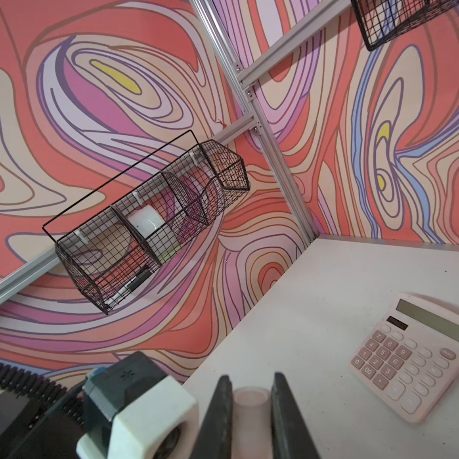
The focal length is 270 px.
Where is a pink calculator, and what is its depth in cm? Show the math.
Location: (407, 362)
Edges: (380, 397), (447, 309)
Apparent size = √((447 - 380)² + (397 - 309)²) = 111 px
Actual size ≈ 14.8 cm
Distance = focal length · actual size / apparent size = 270 · 14.8 / 111 = 36.0 cm
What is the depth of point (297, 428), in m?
0.06
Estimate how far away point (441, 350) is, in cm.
35.0
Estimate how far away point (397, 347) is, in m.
0.39
